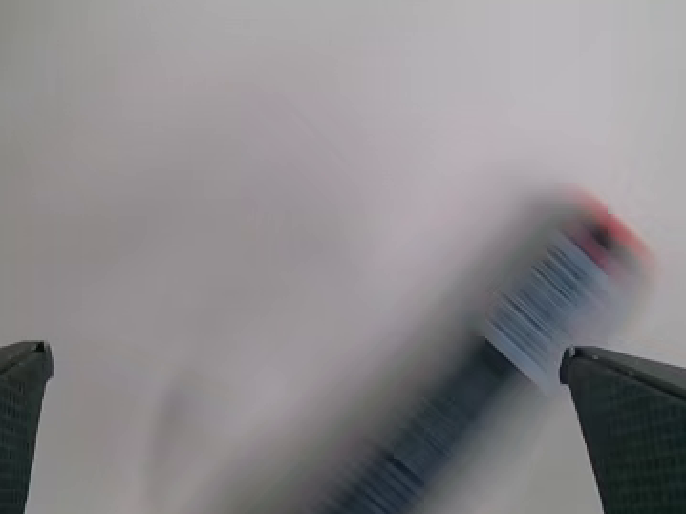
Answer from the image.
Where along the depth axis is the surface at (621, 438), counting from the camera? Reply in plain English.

In camera coordinates, the surface at (621, 438) has a depth of 9.1 cm.

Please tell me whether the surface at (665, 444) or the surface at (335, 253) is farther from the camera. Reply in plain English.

Checking the surface at (665, 444) against the surface at (335, 253), the farther from the camera turns out to be the surface at (335, 253).

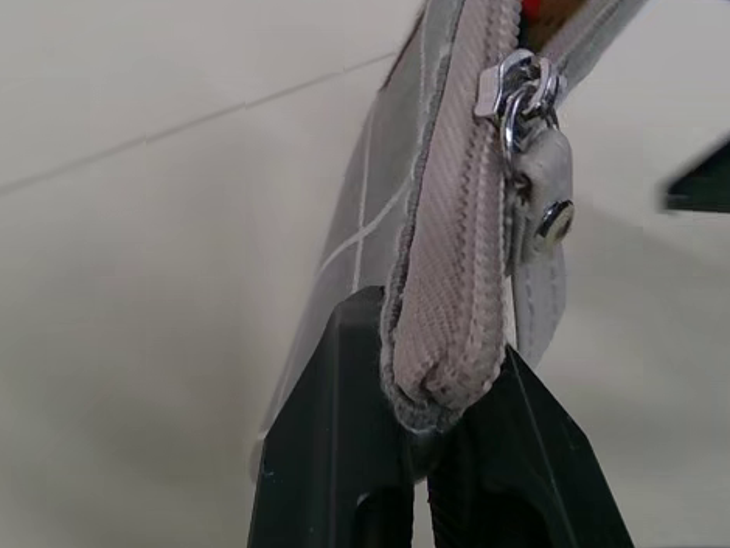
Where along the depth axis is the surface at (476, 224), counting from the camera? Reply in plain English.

In camera coordinates, the surface at (476, 224) has a depth of 6.6 cm.

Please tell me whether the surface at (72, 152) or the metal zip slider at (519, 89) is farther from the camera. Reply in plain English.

Checking the surface at (72, 152) against the metal zip slider at (519, 89), the farther from the camera turns out to be the surface at (72, 152).

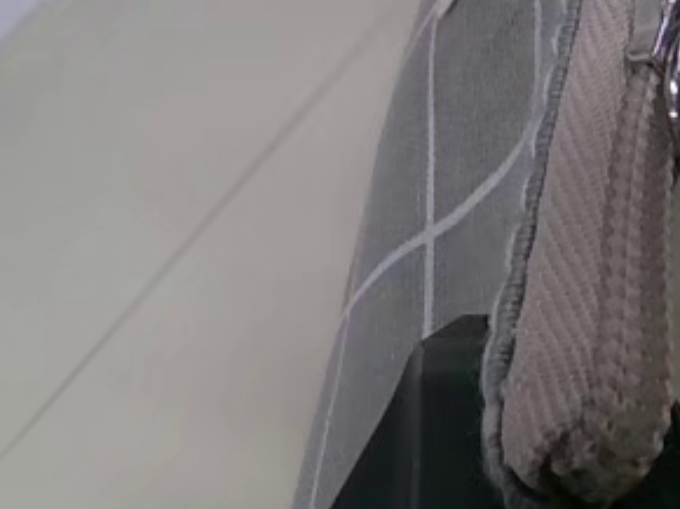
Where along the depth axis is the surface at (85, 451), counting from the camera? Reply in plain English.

In camera coordinates, the surface at (85, 451) has a depth of 24.8 cm.

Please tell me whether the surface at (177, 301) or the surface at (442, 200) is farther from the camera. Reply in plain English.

Checking the surface at (177, 301) against the surface at (442, 200), the farther from the camera turns out to be the surface at (177, 301).

